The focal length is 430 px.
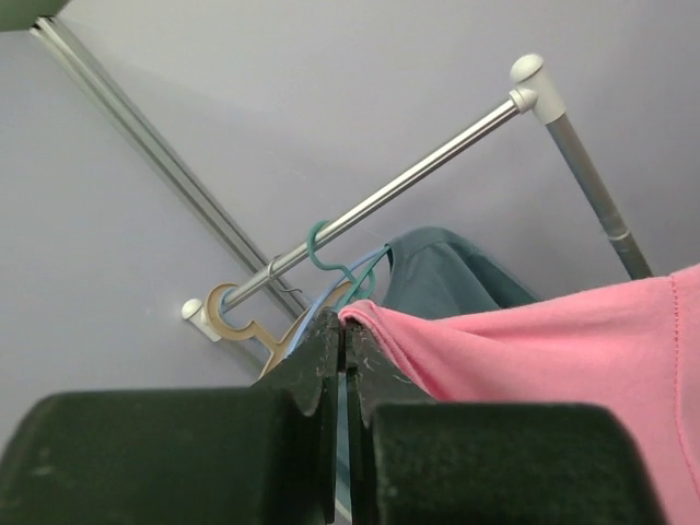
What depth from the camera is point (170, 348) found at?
1.695 ft

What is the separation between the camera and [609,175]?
62.0cm

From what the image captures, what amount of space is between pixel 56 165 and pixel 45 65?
0.517ft

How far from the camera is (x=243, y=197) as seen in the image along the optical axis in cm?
67.5

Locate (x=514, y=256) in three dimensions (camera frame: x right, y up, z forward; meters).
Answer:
(0.268, 0.017, 0.699)

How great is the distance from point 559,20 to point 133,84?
57.5 cm

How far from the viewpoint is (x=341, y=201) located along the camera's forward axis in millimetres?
668

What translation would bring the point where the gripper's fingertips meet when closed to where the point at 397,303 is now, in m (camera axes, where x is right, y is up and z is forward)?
(0.062, -0.029, 0.409)

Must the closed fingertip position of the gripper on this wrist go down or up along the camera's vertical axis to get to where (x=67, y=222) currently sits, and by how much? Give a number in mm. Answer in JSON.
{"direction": "up", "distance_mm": 69}

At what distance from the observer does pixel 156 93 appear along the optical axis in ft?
1.98

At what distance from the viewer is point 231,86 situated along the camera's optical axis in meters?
0.59

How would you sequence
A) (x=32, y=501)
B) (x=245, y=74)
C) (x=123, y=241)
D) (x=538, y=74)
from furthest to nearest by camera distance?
(x=245, y=74)
(x=123, y=241)
(x=538, y=74)
(x=32, y=501)

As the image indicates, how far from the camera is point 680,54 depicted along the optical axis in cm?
53.6

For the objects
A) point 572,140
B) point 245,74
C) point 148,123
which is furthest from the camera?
point 148,123

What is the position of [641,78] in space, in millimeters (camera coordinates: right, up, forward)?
(380, 247, 552)

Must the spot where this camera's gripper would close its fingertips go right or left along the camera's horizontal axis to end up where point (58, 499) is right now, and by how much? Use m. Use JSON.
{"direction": "left", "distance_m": 0.018}

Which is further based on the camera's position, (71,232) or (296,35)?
(296,35)

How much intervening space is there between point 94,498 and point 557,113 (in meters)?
0.45

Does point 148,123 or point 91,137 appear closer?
point 91,137

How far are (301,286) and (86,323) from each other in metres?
0.35

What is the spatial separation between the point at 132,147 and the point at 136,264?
19.2 cm

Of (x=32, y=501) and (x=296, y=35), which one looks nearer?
(x=32, y=501)

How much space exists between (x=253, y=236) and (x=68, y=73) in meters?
0.34

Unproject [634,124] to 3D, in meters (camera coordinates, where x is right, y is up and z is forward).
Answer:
(0.391, 0.197, 0.582)

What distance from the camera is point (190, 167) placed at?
65.5 centimetres

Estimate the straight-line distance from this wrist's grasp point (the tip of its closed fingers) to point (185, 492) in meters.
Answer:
0.12

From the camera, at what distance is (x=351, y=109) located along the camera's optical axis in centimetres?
59.6
